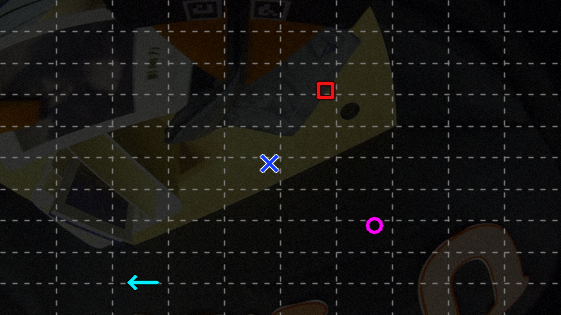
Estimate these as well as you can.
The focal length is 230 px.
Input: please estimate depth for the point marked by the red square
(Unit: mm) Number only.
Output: 428
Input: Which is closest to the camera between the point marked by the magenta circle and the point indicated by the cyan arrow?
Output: point marked by the magenta circle
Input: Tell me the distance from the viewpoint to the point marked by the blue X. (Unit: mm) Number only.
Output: 604
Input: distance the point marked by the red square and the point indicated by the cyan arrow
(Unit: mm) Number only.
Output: 950
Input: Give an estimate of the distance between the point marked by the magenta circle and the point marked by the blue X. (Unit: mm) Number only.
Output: 326
